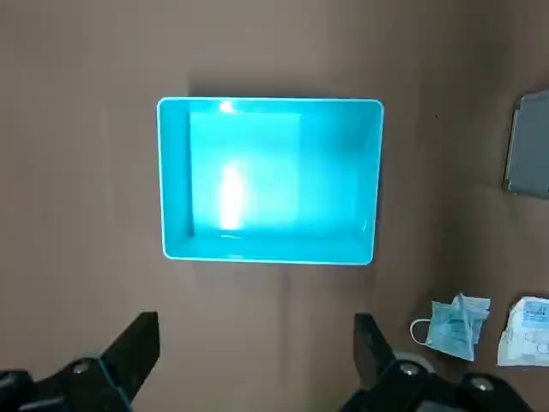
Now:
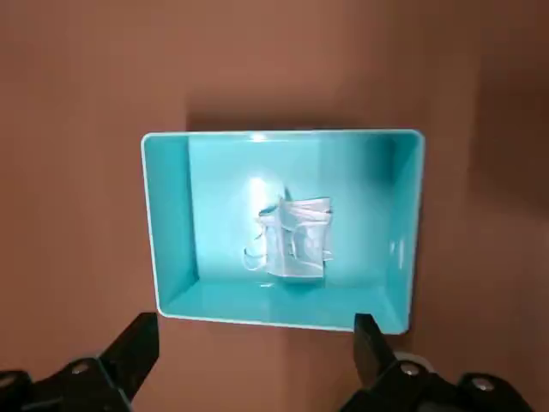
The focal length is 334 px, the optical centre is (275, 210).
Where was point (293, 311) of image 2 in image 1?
[279, 252]
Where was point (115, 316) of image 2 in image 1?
[113, 274]
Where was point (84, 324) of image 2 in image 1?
[82, 283]
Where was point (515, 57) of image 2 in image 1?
[446, 53]
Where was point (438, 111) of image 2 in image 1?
[392, 91]
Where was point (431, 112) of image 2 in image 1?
[386, 92]
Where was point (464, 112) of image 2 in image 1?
[411, 93]
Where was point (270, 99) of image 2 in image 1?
[259, 79]
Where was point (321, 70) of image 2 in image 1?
[301, 56]
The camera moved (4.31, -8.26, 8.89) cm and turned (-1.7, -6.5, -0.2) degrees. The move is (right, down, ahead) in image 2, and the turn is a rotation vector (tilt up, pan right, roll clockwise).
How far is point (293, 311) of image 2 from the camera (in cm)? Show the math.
Match in image 1: (279, 252)
Lens distortion: small
Corrected for the turn = (279, 252) rotated by (1.7, 6.5, 0.2) degrees = (317, 242)
Shift in y = 242 − 311 = -69 px
Pixels from centre = 242 − 210 = 32 px
Depth = (focal length × move down − pixels from centre × move ahead) ÷ shift = (334 × (-8.26) − 32 × 8.89) ÷ (-69) = (-2758.84 − 284.48) ÷ (-69) = -3043.32 ÷ (-69) = 44.1 cm
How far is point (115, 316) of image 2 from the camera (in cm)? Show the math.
Match in image 1: (113, 274)
Lens distortion: small
Corrected for the turn = (113, 274) rotated by (1.7, 6.5, 0.2) degrees = (158, 261)
Shift in y = 261 − 316 = -55 px
Pixels from centre = 261 − 210 = 51 px
Depth = (focal length × move down − pixels from centre × move ahead) ÷ shift = (334 × (-8.26) − 51 × 8.89) ÷ (-55) = (-2758.84 − 453.39) ÷ (-55) = -3212.23 ÷ (-55) = 58.4 cm
